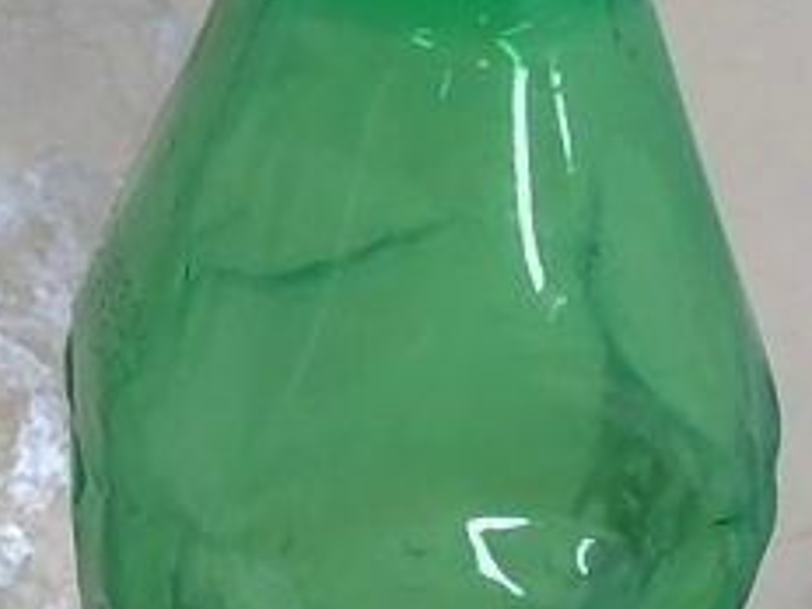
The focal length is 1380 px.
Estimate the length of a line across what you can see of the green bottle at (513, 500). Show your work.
True size: about 5.0 cm
Endpoints: (73, 419), (761, 547)
Size in the image = sqrt((761 - 73)^2 + (547 - 419)^2) = 700 px
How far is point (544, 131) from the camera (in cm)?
8.2
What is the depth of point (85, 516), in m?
0.099
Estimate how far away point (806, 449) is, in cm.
49.3
